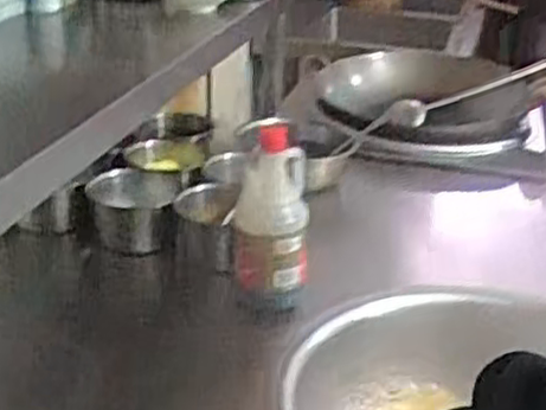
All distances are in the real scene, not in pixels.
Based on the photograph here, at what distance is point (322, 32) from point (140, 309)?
1.25m

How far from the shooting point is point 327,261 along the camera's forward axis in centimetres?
130.0

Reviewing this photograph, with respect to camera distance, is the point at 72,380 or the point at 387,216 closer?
the point at 72,380

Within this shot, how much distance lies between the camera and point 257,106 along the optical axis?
6.955ft

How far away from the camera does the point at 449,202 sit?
134.2cm

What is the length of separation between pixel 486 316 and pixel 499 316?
15 millimetres

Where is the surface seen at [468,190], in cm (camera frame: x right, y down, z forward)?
(31.8, -2.4, 137.1)

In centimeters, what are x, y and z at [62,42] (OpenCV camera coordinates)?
(-29.0, -22.4, 116.4)

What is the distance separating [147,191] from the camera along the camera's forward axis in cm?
119.4

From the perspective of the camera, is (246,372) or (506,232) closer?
(246,372)

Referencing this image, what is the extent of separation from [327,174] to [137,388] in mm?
437

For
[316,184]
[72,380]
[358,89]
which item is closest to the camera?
[72,380]

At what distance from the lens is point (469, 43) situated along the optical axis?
248.8cm

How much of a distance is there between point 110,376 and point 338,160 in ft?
1.57

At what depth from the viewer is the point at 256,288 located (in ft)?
3.25

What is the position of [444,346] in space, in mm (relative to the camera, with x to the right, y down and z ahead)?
(167, 137, 814)

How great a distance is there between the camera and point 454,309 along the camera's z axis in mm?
814

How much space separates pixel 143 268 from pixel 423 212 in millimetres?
474

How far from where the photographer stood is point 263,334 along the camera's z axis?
1023 millimetres

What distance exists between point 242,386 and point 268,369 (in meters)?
0.04

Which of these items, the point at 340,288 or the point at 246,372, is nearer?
the point at 246,372

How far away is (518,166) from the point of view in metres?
1.43

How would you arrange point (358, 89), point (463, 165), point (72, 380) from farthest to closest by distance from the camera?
point (358, 89)
point (463, 165)
point (72, 380)
